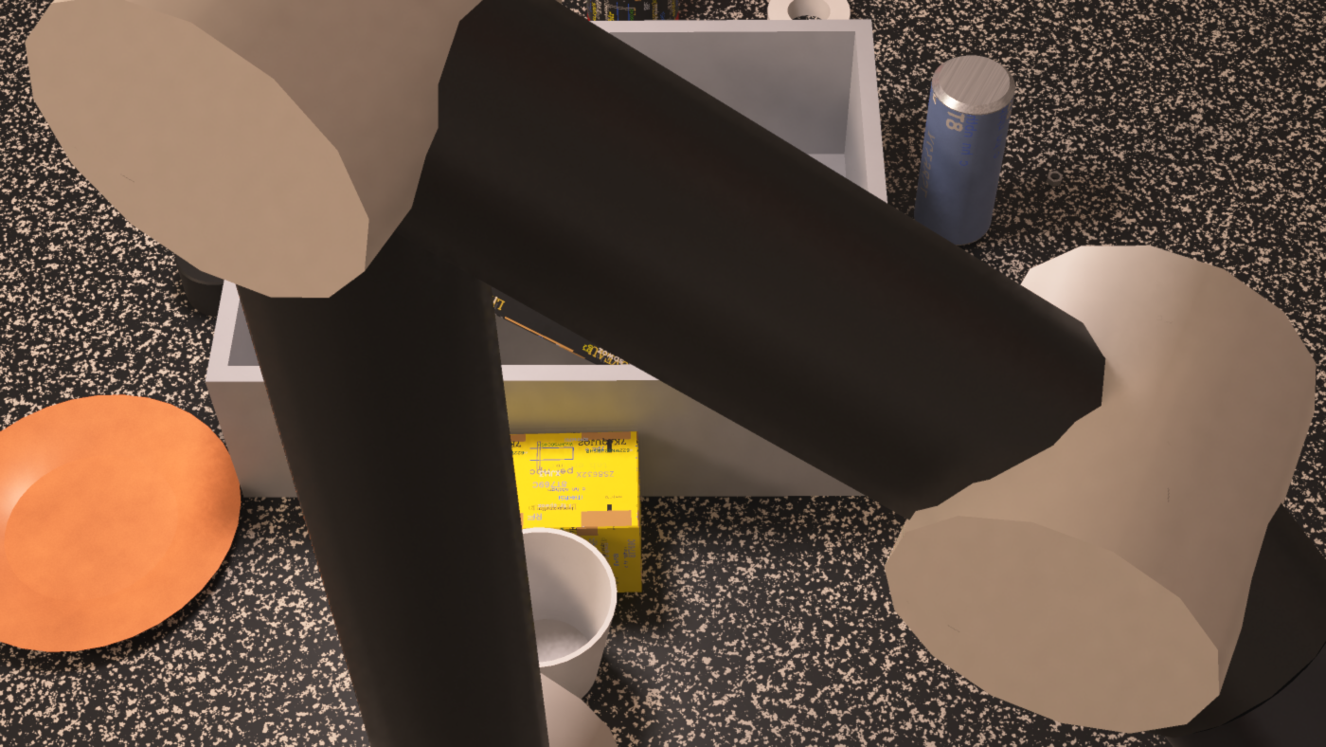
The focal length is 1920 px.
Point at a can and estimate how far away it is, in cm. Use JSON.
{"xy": [963, 147], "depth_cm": 123.6}
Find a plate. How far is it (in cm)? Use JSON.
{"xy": [108, 519], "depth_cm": 118.6}
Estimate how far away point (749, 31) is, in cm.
127.4
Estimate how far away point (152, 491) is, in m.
1.198
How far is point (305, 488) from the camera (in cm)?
67.2
